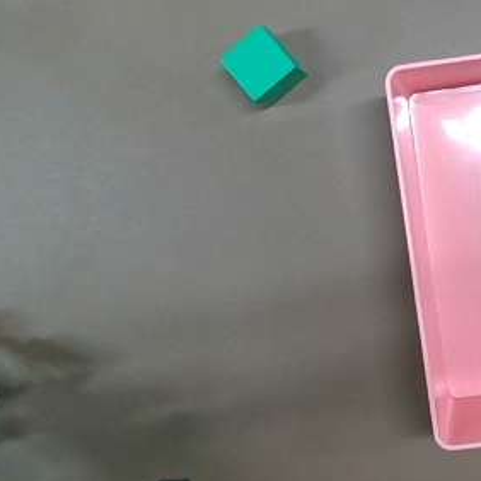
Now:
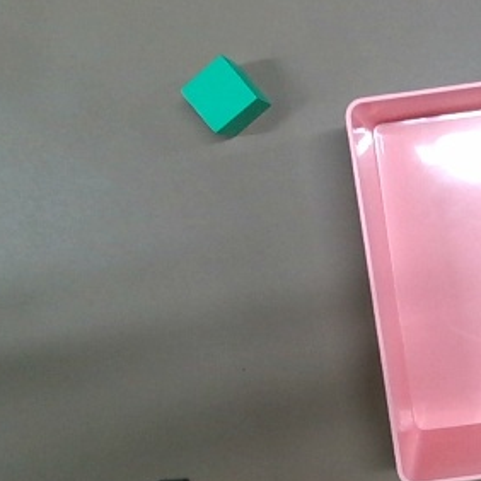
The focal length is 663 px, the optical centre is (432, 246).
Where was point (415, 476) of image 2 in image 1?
[450, 440]
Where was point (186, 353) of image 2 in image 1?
[224, 321]
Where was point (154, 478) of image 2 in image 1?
[193, 442]
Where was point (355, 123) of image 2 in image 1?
[394, 91]
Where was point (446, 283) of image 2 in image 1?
[480, 253]
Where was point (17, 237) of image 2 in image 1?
[59, 206]
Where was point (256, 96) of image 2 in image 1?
[294, 65]
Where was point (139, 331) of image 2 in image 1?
[178, 299]
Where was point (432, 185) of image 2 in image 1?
[467, 154]
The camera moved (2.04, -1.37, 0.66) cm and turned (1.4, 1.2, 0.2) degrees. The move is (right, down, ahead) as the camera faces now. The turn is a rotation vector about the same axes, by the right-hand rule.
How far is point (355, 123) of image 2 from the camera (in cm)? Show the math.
In image 1: (394, 91)
Lens distortion: small
With the camera's turn undone = (394, 91) rotated by (-1.4, -1.2, -0.2) degrees = (380, 108)
Parallax in x = 380 − 355 = 25 px
Pixels from centre = 380 − 432 = -52 px
Depth = (focal length × move right − pixels from centre × move ahead) ÷ parallax = (663 × 2.04 − (-52) × 0.66) ÷ 25 = (1352.52 − (-34.32)) ÷ 25 = 1386.84 ÷ 25 = 55.5 cm
